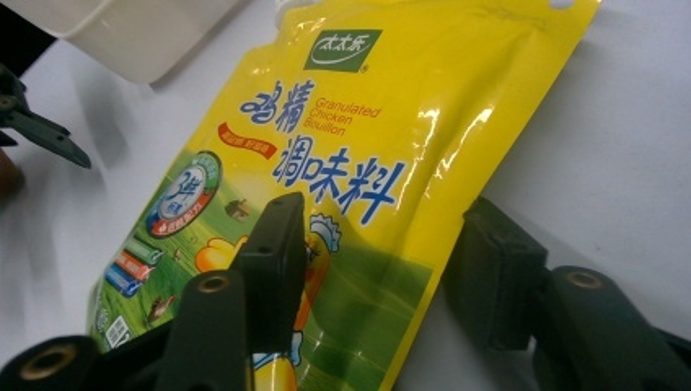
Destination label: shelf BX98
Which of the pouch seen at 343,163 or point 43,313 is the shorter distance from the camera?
the pouch seen at 343,163
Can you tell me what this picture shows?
A yellow and green packet of granulated chicken bouillon lies on a pale surface between the dark jaws of a gripper, with part of a white container behind it.
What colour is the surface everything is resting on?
White or pale grey
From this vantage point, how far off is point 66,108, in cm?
approximately 28.6 cm
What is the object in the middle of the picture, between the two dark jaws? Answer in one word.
Pouch
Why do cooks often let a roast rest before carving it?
Resting helps the meat keep more of its juices when it is cut.
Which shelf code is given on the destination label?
BX98
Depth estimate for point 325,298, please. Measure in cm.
approximately 8.8 cm
